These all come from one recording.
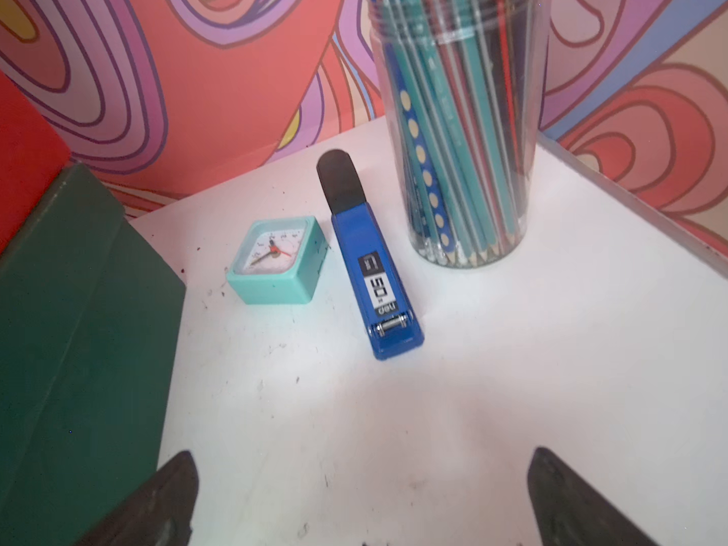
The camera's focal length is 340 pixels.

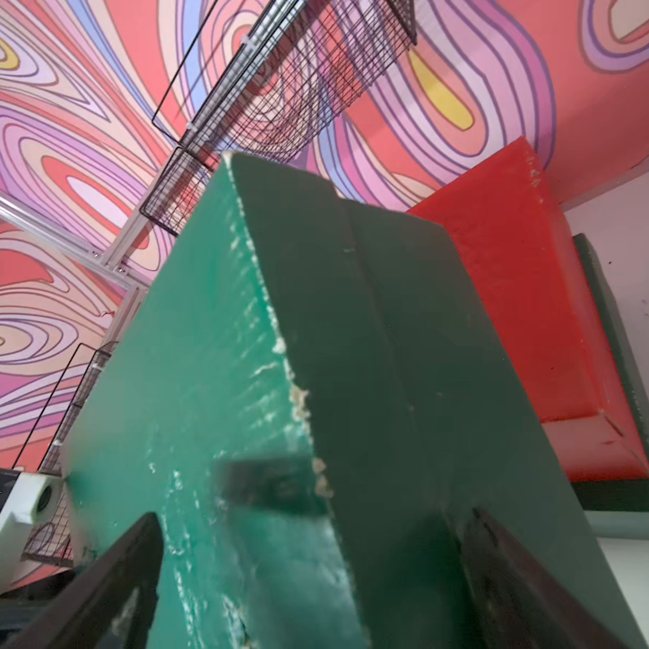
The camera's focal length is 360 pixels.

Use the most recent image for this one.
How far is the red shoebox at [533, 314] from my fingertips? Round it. Estimated at 22 cm.
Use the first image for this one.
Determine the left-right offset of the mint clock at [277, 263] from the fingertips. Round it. For the mint clock at [277, 263]: 7 cm to the left.
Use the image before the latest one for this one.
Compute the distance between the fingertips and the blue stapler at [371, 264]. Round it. About 12 cm straight-line.
